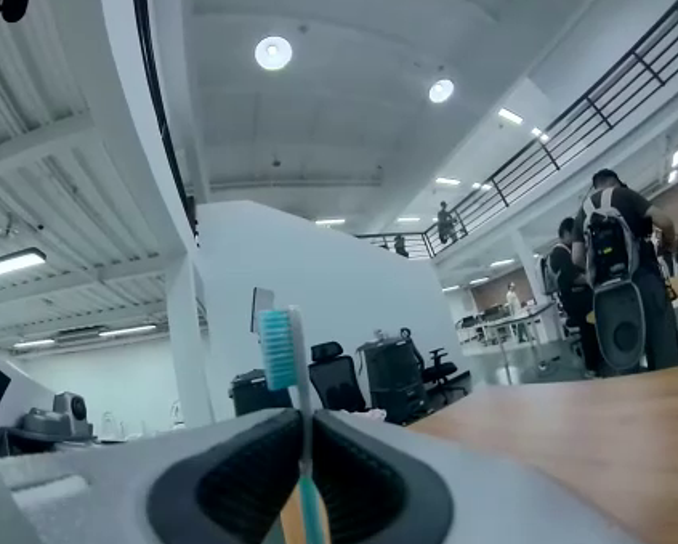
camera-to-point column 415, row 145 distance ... 6.31 meters.
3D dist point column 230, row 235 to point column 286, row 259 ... 0.87 meters.
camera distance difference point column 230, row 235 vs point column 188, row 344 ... 1.37 meters.
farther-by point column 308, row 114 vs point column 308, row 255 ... 1.52 meters.
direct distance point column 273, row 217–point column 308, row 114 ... 3.16 meters.
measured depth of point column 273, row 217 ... 3.57 meters.
